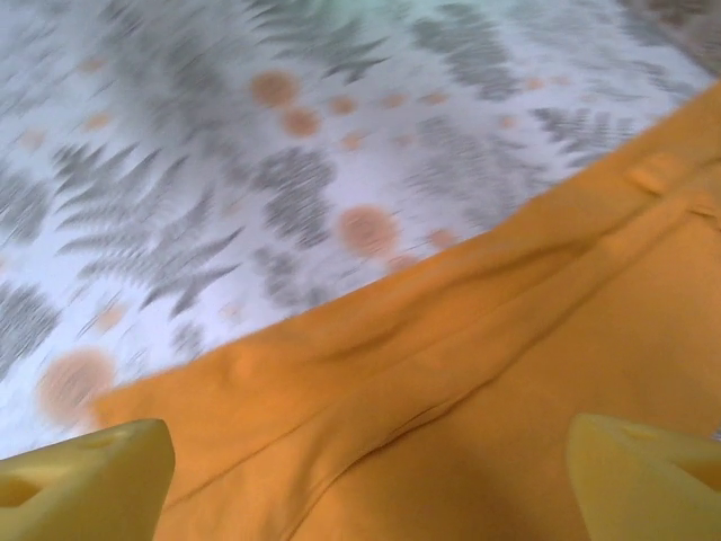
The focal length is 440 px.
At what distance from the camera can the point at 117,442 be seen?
79 mm

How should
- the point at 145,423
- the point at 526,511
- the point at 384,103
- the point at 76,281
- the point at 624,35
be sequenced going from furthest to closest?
the point at 624,35 > the point at 384,103 > the point at 76,281 > the point at 526,511 > the point at 145,423

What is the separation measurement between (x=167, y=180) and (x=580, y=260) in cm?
28.7

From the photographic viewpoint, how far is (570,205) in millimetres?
325

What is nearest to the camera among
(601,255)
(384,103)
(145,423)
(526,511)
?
(145,423)

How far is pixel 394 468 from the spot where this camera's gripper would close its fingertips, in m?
0.152

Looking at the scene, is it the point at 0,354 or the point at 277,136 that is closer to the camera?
the point at 0,354

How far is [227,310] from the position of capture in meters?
0.268

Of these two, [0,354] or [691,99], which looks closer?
[0,354]

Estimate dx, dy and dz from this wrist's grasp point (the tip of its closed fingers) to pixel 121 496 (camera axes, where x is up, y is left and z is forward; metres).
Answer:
(-0.004, 0.043, -0.018)

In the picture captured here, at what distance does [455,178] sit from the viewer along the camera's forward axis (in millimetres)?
332

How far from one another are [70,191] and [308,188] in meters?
0.158

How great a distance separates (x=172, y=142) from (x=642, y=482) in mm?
332

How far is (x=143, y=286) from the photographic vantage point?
268 millimetres

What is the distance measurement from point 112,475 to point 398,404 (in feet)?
0.583

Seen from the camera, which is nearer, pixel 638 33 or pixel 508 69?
pixel 508 69

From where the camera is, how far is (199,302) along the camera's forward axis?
0.878 feet

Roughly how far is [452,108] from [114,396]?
1.034 feet

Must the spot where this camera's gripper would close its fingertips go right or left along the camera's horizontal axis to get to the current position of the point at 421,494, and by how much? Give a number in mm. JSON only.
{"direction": "right", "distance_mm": 29}

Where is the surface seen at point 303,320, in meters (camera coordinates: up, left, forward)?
(-0.030, 0.036, 0.262)

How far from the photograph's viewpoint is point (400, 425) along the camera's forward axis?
0.230 m

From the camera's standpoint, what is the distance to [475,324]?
0.868 feet

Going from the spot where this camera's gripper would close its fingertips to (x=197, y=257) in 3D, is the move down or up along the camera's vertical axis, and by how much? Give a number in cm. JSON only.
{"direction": "up", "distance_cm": 4.4}

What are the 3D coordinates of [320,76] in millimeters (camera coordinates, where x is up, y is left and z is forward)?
(160, 36, 362)

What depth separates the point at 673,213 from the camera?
30.9 centimetres

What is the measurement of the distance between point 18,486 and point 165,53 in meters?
0.369

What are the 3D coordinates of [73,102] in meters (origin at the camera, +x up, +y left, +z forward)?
(0.125, 0.215, 0.322)
